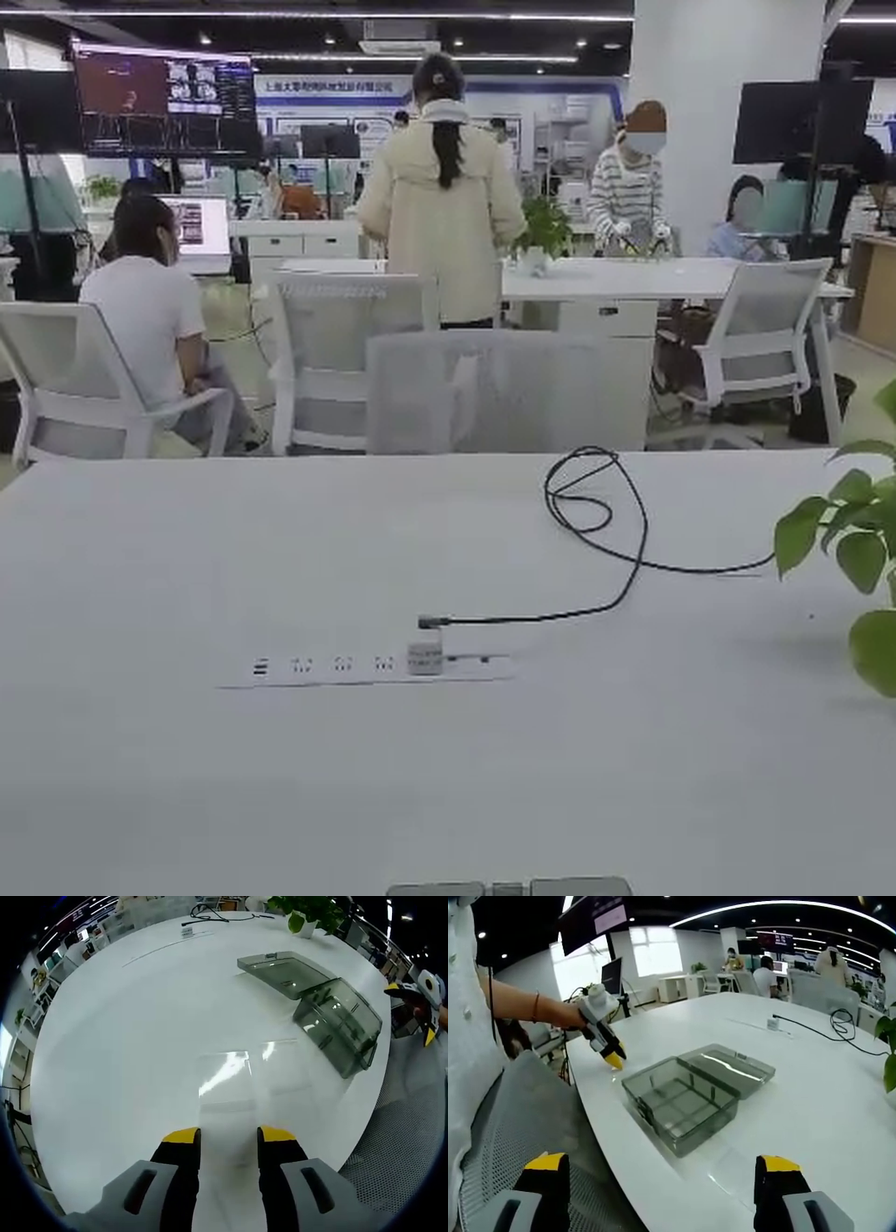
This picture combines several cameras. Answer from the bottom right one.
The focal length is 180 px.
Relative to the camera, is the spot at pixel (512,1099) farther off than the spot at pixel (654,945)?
Nope
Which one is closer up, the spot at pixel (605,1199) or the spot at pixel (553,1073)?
The spot at pixel (605,1199)
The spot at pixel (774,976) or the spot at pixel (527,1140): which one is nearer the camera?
The spot at pixel (527,1140)
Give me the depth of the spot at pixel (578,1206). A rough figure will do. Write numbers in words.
Four inches
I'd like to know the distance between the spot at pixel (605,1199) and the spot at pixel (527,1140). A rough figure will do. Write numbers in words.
Five inches
